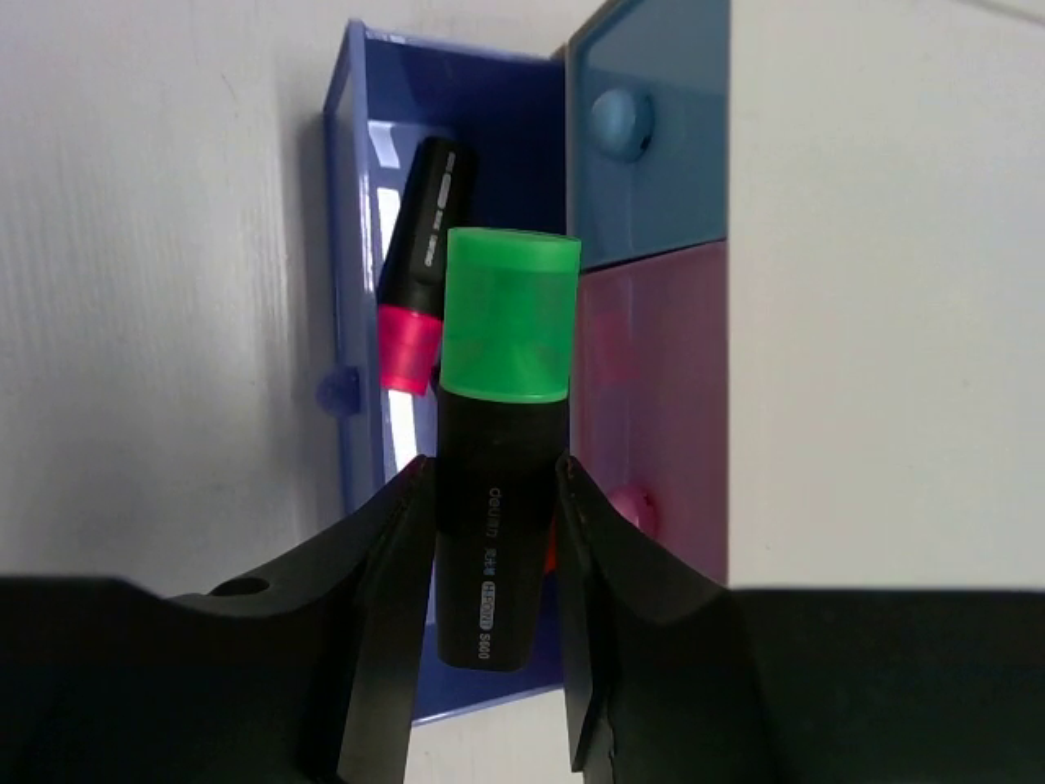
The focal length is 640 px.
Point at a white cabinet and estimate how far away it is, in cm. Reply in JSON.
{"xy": [882, 294], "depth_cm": 16.9}
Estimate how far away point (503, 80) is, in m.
0.227
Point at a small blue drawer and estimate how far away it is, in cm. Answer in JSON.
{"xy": [645, 147], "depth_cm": 17.6}
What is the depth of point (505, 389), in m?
0.129
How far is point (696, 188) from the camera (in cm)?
15.8
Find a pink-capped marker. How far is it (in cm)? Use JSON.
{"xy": [417, 270], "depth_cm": 25.4}
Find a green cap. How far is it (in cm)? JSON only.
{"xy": [510, 317], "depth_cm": 12.5}
